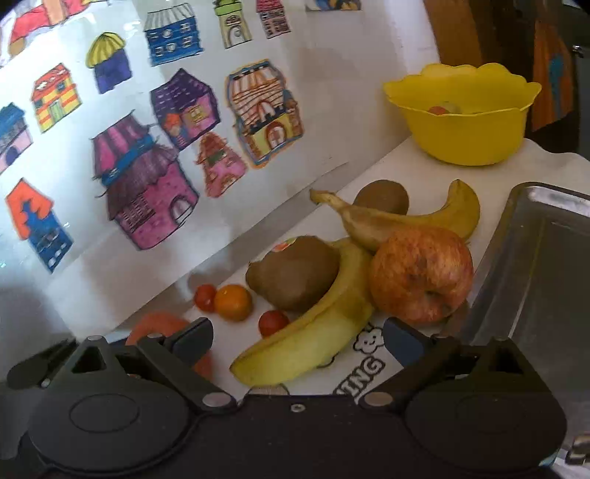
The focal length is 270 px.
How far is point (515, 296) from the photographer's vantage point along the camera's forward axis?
0.15 metres

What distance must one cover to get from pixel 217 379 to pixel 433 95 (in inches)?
18.23

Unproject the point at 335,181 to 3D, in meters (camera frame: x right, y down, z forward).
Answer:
(0.047, -0.092, 0.339)

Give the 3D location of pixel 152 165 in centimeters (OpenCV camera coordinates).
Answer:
(-12.1, -7.4, 19.9)

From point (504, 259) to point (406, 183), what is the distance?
16.2 centimetres

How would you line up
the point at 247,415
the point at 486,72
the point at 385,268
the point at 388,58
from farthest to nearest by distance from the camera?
the point at 388,58 → the point at 486,72 → the point at 385,268 → the point at 247,415

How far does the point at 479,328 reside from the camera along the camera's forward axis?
0.15m

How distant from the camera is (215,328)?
0.23 m

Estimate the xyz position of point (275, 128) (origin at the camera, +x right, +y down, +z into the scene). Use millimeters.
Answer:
(-23, -129, 263)

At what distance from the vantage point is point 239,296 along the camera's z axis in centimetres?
22.2

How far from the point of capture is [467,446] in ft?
0.12

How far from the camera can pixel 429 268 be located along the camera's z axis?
0.14m

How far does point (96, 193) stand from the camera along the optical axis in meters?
0.18

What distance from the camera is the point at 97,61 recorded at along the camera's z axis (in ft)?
0.43

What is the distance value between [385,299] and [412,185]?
0.653 ft

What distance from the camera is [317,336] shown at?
16.3cm

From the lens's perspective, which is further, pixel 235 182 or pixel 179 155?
pixel 235 182

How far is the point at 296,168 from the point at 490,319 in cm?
24.1

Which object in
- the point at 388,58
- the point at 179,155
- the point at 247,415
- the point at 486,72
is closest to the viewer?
the point at 247,415

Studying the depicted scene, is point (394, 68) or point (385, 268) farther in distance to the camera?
point (394, 68)

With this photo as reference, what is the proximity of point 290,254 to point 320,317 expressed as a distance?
0.06 m

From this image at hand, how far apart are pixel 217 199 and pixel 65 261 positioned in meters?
0.15

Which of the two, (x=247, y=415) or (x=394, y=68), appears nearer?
(x=247, y=415)
